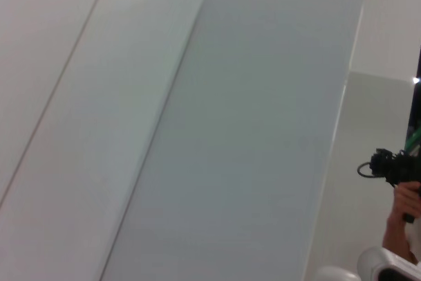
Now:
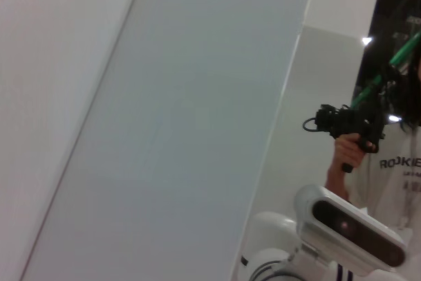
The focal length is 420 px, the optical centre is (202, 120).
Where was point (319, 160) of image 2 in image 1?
[377, 208]
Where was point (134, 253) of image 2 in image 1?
out of view
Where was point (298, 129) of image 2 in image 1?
[352, 174]
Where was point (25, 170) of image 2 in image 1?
[85, 230]
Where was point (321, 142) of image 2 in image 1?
[377, 189]
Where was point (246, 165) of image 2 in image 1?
[300, 220]
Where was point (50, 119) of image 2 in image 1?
[107, 179]
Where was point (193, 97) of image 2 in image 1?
[242, 152]
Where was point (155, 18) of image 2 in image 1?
[203, 77]
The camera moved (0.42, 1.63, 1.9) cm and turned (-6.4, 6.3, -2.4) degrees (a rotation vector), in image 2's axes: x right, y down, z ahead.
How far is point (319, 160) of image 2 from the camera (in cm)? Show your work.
In image 1: (377, 208)
Lens distortion: small
With the camera's turn undone = (377, 208) rotated by (6.4, -6.3, 2.4) degrees = (320, 163)
Parallax in y = 163 - 160 = 3 px, too small to triangulate
Depth ~ 208.9 cm
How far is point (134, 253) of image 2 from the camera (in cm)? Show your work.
In image 1: out of view, so can't triangulate
Depth ~ 80.7 cm
